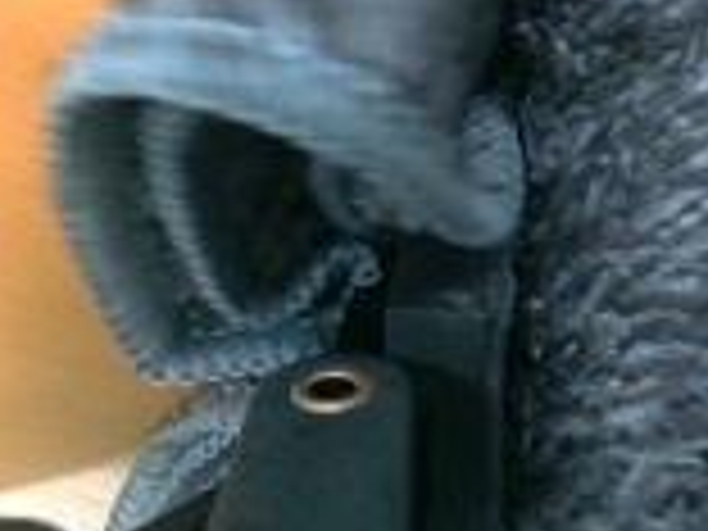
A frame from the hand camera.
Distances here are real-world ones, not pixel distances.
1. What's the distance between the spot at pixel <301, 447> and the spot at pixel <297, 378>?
8 millimetres
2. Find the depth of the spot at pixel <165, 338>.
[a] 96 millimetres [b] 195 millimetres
[a]
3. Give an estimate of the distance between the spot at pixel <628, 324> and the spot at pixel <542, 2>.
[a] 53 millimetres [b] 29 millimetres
[b]
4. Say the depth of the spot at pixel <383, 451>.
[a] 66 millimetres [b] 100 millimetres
[a]
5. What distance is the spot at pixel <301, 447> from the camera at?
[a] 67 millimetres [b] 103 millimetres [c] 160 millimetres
[a]
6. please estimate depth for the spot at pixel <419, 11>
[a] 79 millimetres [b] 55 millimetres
[a]
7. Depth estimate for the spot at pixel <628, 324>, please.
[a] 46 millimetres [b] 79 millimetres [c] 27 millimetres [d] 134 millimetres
[b]
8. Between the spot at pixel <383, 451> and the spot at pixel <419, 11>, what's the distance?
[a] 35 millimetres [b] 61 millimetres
[a]
